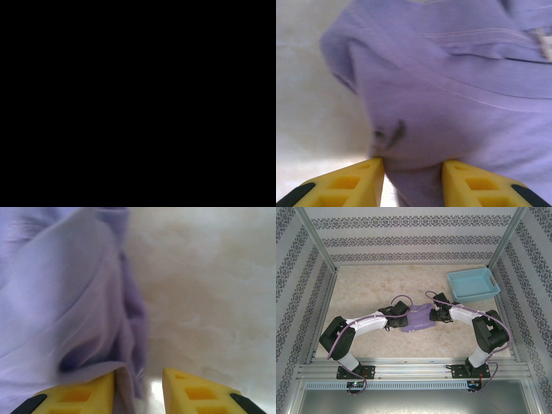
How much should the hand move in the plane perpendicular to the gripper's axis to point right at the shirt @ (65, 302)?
left 3.5 cm, up 4.2 cm
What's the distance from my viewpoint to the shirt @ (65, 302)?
8.0 cm
